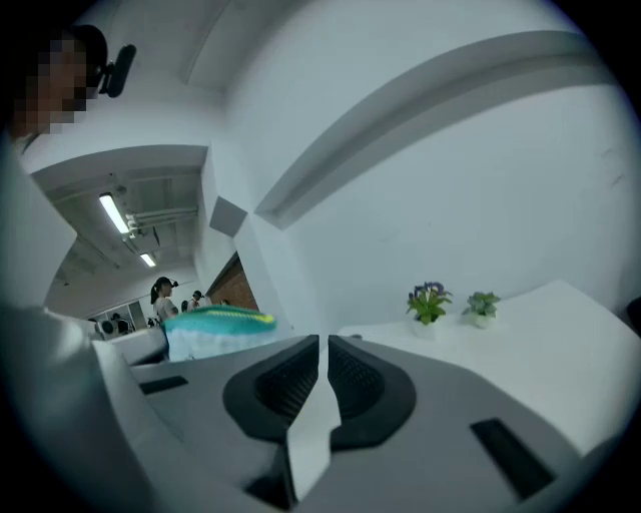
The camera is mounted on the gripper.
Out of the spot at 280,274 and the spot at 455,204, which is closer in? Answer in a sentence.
The spot at 455,204 is the nearer one.

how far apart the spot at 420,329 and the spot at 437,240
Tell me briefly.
Just about 30.7 cm.

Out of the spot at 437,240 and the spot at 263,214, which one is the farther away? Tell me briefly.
The spot at 263,214, by depth.

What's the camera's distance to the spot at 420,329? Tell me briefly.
About 33.0 cm from the camera.

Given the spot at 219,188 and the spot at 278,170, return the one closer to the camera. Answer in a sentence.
The nearer one is the spot at 278,170.

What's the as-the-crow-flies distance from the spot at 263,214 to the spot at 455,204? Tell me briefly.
About 95.9 cm, straight-line.

